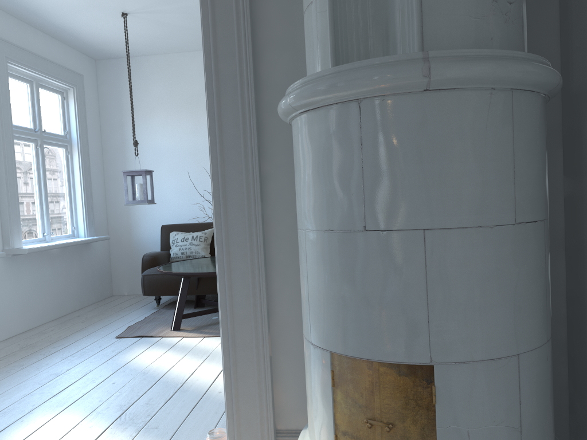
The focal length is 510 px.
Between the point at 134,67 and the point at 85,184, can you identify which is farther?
the point at 134,67

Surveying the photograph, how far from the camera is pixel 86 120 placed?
561 cm

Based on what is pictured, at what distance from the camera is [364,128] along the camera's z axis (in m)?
1.20

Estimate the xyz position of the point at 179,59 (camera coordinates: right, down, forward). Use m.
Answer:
(-1.33, -1.96, 5.89)

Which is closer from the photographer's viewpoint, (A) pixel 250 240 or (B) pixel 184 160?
(A) pixel 250 240

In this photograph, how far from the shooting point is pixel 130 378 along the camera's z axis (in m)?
3.11

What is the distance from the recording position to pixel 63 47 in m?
5.34

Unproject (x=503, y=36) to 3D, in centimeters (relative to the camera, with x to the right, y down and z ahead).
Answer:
(51, -47, 124)

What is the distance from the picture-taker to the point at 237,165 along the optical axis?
5.90 ft

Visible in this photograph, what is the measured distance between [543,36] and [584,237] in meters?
0.69

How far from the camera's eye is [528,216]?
1.22 meters

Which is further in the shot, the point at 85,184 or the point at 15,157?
the point at 85,184

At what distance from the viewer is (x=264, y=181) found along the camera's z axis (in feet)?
6.05

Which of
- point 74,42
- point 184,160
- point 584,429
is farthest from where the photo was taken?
point 184,160

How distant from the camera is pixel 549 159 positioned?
5.66 ft

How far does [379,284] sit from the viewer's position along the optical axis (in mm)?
1212

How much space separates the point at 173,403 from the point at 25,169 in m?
3.16

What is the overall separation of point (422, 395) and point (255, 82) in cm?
117

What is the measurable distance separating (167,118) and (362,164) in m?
5.14

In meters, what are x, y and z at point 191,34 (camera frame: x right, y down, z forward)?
(-1.07, -2.03, 5.30)

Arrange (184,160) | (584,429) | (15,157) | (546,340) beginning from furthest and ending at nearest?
(184,160) → (15,157) → (584,429) → (546,340)

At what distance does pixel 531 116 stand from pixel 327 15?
57 cm

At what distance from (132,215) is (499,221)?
545 cm
